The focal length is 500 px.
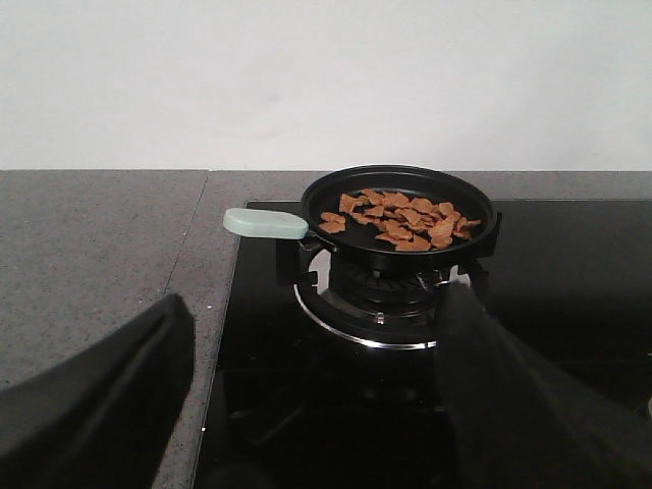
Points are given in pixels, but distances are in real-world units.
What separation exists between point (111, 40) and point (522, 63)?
51.1 centimetres

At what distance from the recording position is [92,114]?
65.1 cm

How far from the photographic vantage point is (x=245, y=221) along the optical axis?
34.4 centimetres

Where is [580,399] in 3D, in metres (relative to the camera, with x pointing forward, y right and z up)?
(0.076, 0.038, -0.027)

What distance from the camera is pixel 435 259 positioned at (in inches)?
14.27

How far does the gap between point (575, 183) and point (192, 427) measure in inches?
22.92

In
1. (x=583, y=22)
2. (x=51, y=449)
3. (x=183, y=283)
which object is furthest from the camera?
(x=583, y=22)

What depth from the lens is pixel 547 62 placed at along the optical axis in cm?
64.5

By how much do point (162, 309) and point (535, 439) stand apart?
71 millimetres

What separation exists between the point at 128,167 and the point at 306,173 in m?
0.24

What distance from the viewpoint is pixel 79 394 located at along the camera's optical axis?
0.07 meters

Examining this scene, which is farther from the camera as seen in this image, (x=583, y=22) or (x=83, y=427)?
(x=583, y=22)

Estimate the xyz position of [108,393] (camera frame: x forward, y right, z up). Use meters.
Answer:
(0.077, -0.033, -0.026)

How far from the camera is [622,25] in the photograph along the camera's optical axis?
0.63m

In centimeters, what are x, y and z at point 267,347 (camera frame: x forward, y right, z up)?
(40.0, -4.8, -10.1)

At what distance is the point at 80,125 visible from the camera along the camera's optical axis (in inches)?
25.92

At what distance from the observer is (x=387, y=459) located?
316 mm

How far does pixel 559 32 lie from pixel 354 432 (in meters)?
0.55

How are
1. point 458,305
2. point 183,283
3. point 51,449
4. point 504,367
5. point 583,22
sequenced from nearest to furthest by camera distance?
point 51,449
point 504,367
point 458,305
point 183,283
point 583,22

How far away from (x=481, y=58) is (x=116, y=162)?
502 millimetres

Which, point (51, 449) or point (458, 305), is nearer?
point (51, 449)

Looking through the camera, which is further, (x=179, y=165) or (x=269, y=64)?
(x=179, y=165)

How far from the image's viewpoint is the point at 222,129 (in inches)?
26.47
